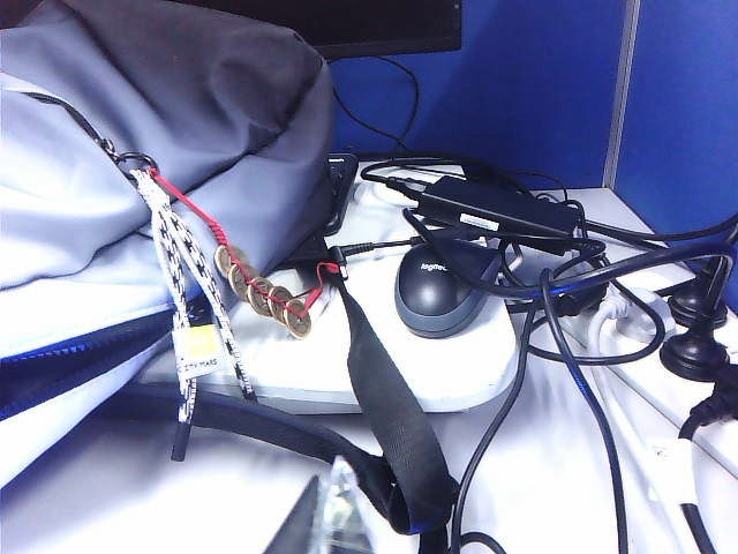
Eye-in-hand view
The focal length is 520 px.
Which one's nearer, the mouse @ x=438, y=290 or the black strap @ x=386, y=417?
Answer: black strap
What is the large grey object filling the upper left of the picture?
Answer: It is a bag made of grey fabric.
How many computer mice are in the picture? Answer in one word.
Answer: One
Please tell me the depth of the spot at pixel x=232, y=173 as seen from the camera. I need it in cm. Round it.
Answer: 32
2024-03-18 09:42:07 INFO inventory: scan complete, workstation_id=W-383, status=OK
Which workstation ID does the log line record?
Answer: The log line records workstation ID W-383.
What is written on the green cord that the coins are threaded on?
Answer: The cord holding the coins is red, not green, and no writing can be seen on it.
